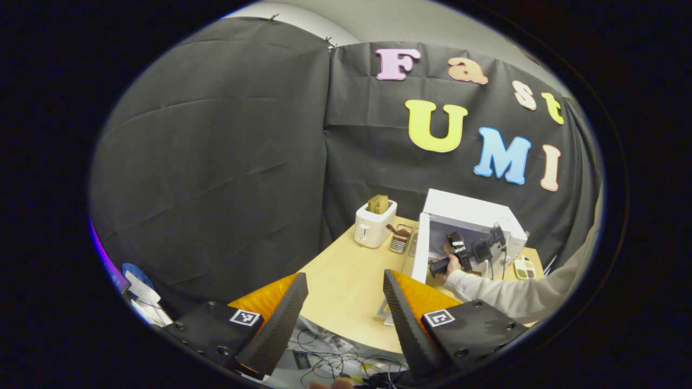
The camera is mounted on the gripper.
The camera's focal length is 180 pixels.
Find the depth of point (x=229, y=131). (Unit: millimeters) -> ~547 mm
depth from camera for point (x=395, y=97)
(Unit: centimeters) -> ~83.0 cm
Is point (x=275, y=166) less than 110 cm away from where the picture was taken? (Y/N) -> Y
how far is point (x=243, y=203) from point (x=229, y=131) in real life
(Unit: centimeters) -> ~38.2 cm
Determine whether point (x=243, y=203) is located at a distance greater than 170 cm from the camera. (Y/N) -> N
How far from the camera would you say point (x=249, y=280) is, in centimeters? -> ~76.8 cm
